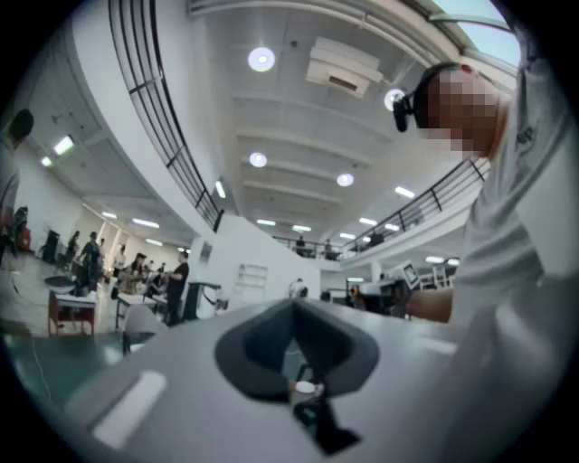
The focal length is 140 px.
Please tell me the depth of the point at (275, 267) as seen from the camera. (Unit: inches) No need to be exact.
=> About 181 inches from the camera.
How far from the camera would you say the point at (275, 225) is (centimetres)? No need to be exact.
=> Close to 1009 centimetres.
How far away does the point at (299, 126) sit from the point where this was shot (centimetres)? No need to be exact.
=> It's 419 centimetres away.
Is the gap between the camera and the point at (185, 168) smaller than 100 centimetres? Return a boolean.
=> false
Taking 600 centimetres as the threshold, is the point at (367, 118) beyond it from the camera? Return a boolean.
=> false
